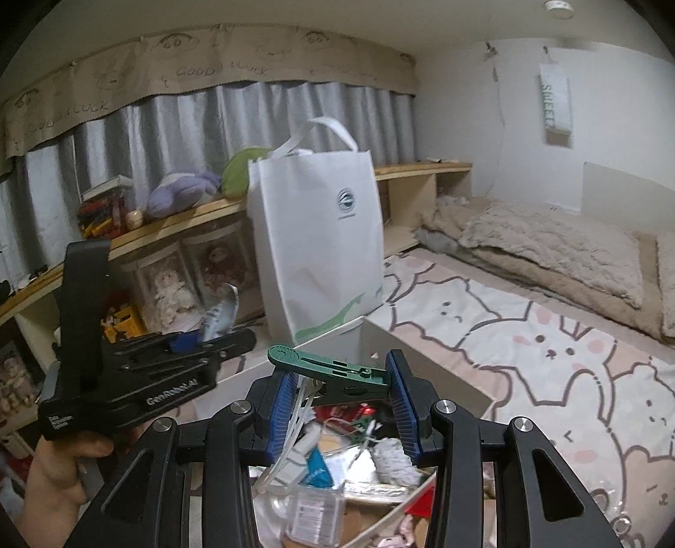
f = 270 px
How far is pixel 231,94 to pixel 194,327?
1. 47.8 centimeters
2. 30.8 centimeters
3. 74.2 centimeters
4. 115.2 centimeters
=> 3
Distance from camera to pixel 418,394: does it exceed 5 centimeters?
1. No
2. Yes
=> 2
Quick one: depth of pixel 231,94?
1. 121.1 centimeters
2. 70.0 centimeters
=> 2
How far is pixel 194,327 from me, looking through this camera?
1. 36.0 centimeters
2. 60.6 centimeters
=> 2
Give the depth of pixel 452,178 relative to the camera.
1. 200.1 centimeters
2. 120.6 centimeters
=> 2
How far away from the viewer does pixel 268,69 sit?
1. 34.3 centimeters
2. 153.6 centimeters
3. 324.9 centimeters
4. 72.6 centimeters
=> 4
